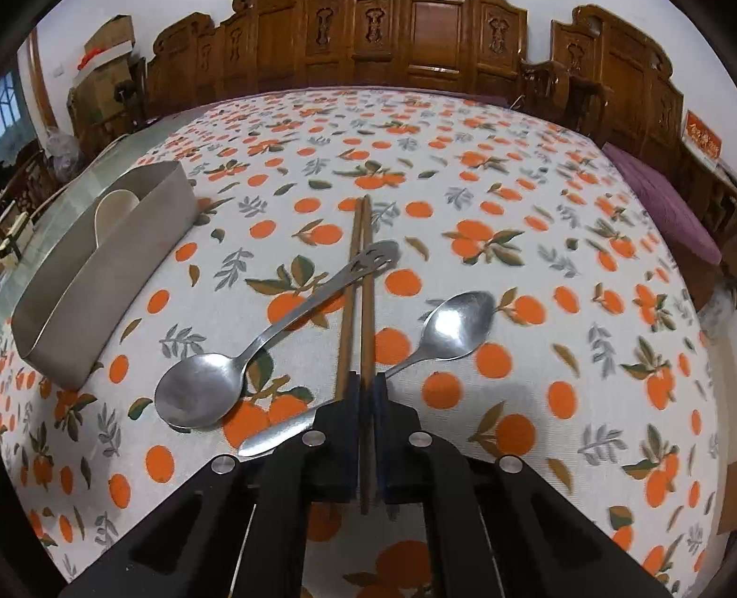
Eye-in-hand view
- Can you tell how far the large steel spoon @ (203, 394) is from the camera? Tell me briefly.
- Maybe 12.3 centimeters.
- which is deeper the smaller steel spoon @ (457, 327) or the spot at (450, 277)
Answer in a sentence.
- The farther one is the spot at (450, 277).
- Between the tablecloth @ (533, 204) and the spot at (165, 291), which is at greater depth? Tell me briefly.
- the tablecloth @ (533, 204)
